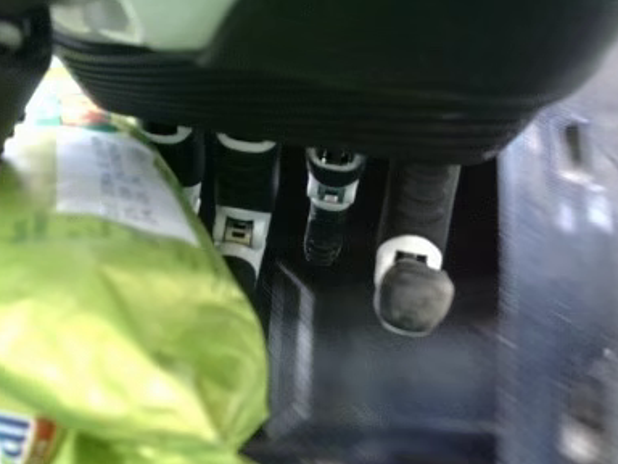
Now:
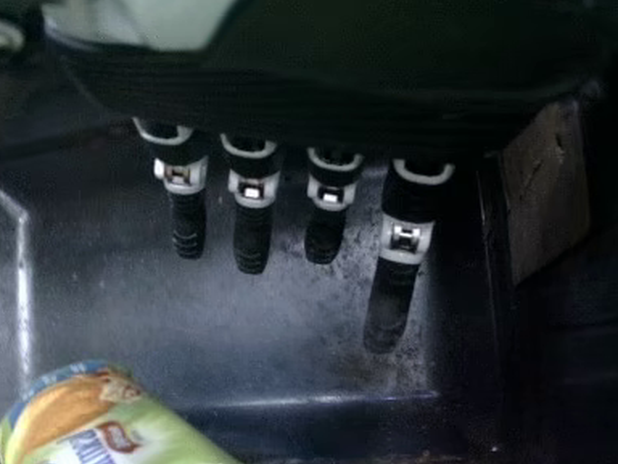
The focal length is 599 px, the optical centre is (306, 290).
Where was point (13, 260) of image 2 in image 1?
[298, 318]
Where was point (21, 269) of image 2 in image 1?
[303, 325]
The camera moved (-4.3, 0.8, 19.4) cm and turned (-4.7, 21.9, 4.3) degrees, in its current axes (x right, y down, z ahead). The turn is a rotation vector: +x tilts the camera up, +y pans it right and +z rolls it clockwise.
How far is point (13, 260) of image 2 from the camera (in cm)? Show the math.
Same point in image 1: (298, 318)
Lens distortion: too large to triangulate
Depth by eye ≈ 35.8 cm
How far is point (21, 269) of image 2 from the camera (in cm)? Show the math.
Same point in image 1: (303, 325)
Lens distortion: too large to triangulate
Depth by eye ≈ 36.0 cm
